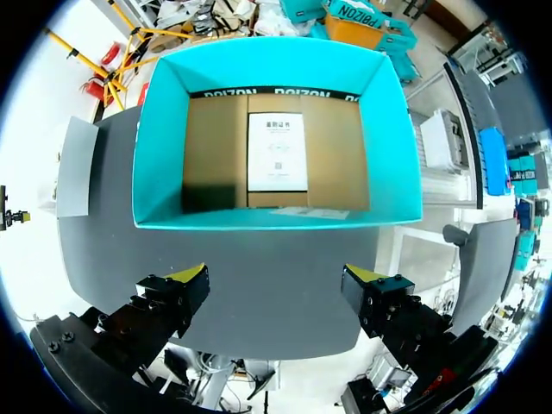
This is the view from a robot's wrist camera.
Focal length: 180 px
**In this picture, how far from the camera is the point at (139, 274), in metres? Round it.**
About 0.35 metres

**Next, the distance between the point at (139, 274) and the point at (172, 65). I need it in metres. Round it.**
About 0.48 metres

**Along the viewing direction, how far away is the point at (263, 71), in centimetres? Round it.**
About 27 centimetres

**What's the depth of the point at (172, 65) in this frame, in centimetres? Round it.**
About 21 centimetres

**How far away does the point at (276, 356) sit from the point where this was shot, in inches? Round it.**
About 14 inches

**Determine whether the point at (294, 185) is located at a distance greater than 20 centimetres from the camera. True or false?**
True

